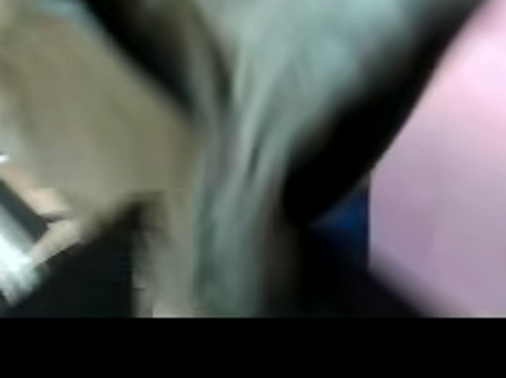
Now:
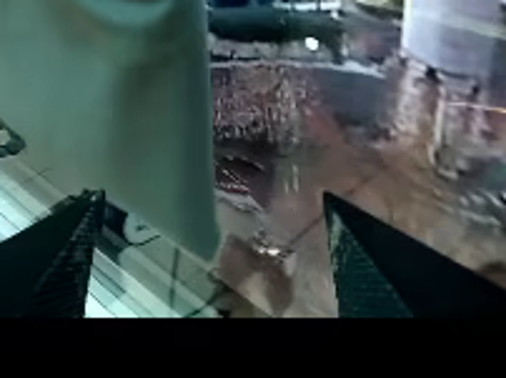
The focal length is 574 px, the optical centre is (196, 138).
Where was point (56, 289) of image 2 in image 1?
on the gripper
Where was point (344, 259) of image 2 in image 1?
on the gripper
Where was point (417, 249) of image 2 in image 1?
on the gripper
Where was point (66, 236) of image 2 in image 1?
on the gripper
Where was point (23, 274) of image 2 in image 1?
on the gripper
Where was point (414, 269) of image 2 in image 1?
on the gripper
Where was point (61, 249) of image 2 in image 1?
on the gripper
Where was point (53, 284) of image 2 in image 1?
on the gripper
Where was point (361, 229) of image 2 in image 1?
on the gripper
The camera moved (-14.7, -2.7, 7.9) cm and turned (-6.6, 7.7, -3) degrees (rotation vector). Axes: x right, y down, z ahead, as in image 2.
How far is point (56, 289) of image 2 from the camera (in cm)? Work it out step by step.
Same point in image 1: it moves with the camera, so can't triangulate
Depth ≈ 13.1 cm
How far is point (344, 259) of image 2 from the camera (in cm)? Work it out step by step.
Same point in image 1: it moves with the camera, so can't triangulate
Depth ≈ 14.7 cm
